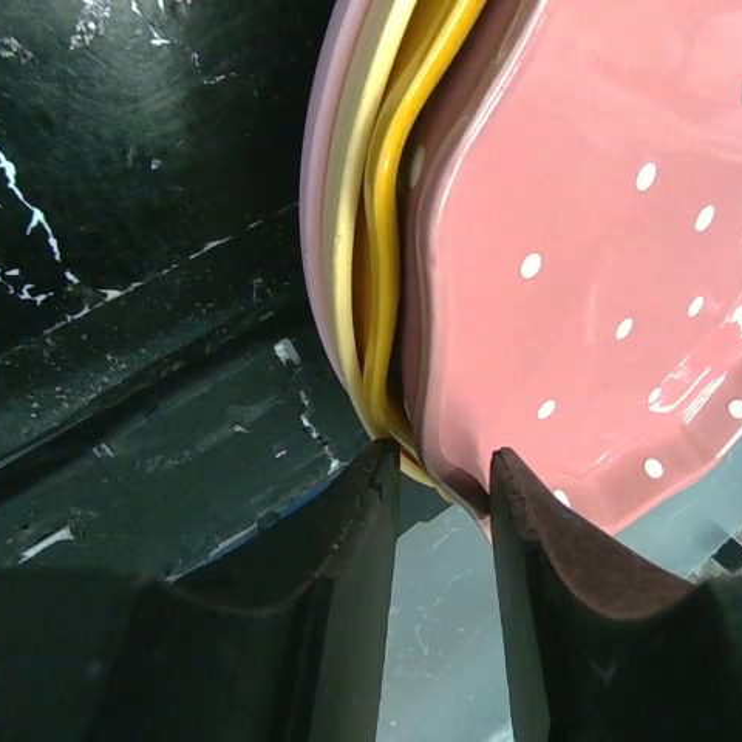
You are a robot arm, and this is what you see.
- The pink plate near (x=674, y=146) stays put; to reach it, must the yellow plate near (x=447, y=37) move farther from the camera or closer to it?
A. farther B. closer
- A
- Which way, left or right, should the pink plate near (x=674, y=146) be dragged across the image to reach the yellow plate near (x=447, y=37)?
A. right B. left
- B
